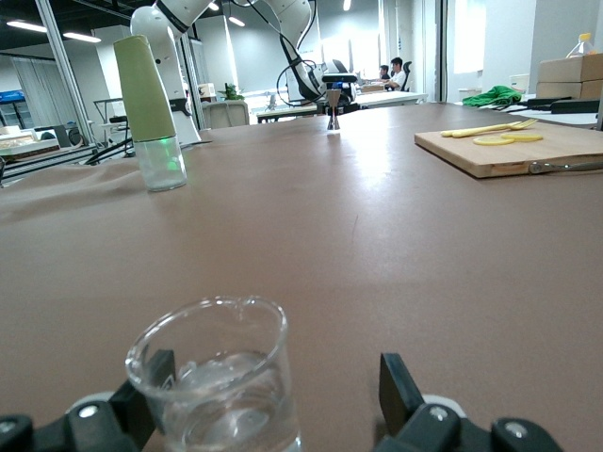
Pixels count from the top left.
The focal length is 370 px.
how far to the cup seen at (216, 387) from the fingertips
roughly 5.0 cm
